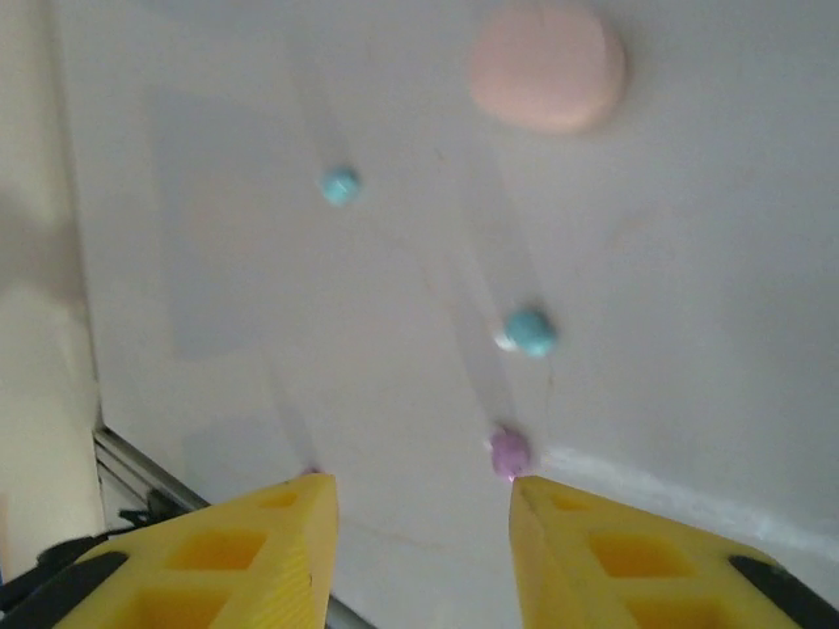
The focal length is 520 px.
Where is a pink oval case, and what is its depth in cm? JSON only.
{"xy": [547, 66], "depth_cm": 18.0}
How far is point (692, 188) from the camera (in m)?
0.177
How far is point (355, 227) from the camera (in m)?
0.297
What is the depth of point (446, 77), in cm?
24.0
